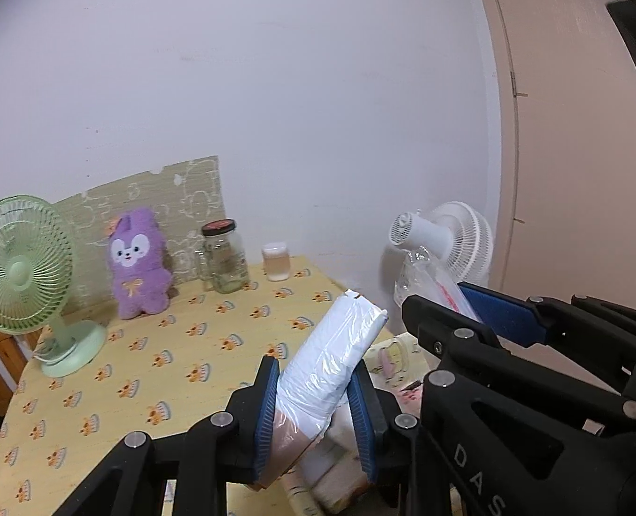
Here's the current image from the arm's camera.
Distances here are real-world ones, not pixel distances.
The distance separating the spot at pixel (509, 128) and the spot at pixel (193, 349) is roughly 1.240m.
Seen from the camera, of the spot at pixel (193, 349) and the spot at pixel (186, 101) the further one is the spot at pixel (186, 101).
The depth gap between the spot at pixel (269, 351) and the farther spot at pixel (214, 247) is 0.144m.
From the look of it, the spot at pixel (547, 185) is 0.795m from the camera.
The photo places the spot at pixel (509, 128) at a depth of 0.864m.
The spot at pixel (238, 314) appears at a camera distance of 0.503m.
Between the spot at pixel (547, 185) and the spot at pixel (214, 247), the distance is 1.108m.
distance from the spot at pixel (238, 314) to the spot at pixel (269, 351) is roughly 0.129m
